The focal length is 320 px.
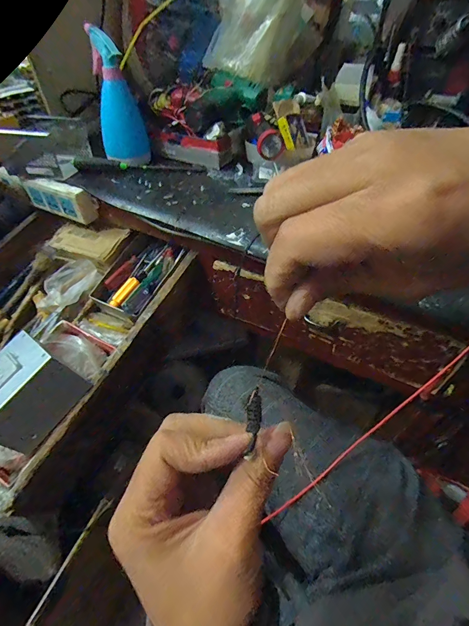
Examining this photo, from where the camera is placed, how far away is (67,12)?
0.747 m

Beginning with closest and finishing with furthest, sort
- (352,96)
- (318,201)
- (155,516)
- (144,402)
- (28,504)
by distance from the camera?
(318,201) → (155,516) → (28,504) → (144,402) → (352,96)

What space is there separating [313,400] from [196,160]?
1.608 ft

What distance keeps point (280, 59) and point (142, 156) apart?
0.378 metres

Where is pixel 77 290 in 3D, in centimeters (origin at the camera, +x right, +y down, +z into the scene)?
(-27.7, -4.0, 56.6)

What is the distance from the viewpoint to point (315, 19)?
27.46 inches

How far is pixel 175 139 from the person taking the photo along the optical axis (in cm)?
62.9

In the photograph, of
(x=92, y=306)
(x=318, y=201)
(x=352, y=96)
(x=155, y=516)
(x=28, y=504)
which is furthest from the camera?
(x=352, y=96)

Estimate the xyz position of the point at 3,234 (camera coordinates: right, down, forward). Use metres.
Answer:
(-0.452, -0.153, 0.628)

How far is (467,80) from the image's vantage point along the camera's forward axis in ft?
2.343

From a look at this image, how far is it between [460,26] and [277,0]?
1.279 ft

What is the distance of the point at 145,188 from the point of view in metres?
0.564

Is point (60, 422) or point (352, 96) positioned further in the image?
point (352, 96)

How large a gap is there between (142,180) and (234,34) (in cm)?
37.8

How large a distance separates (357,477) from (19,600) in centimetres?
60.2

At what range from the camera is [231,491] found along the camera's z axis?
0.158 meters

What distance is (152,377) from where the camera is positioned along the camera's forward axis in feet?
1.594

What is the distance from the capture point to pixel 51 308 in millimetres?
556

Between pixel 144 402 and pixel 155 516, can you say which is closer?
pixel 155 516

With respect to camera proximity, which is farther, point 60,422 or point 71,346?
point 71,346

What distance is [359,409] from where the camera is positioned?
0.400m

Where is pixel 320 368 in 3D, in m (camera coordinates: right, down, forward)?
(0.114, 0.073, 0.423)

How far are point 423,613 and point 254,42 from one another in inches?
34.85
